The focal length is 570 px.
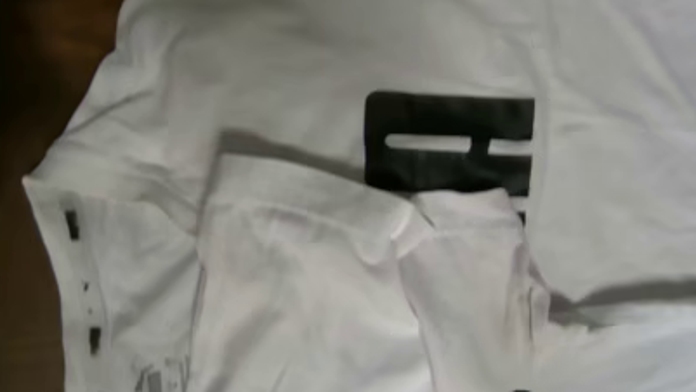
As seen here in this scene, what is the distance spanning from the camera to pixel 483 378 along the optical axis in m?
0.29

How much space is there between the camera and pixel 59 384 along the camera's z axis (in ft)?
0.82

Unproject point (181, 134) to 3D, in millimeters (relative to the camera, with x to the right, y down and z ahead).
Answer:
(-79, -29, 262)

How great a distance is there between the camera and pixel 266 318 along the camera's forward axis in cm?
26.9

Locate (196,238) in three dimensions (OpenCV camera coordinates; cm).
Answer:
(-7.2, 2.0, 26.3)

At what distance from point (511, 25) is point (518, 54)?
0.01m

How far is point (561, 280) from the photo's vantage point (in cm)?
29.8

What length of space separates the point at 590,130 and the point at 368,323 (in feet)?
0.50

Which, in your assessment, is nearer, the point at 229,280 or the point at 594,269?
the point at 229,280

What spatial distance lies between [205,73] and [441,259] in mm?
146

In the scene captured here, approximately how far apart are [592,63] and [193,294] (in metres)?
0.23

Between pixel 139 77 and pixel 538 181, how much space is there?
0.20m

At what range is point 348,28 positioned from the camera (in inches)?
10.92

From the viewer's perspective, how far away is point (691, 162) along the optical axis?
312mm

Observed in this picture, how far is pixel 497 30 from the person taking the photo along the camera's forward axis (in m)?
0.29

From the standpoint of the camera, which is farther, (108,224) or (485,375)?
(485,375)

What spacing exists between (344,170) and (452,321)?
3.69 inches

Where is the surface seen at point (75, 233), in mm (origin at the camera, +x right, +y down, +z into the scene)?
(-126, 17, 252)

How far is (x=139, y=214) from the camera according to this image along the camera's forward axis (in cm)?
25.8

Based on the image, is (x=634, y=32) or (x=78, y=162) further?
(x=634, y=32)

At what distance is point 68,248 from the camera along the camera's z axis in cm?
25.1
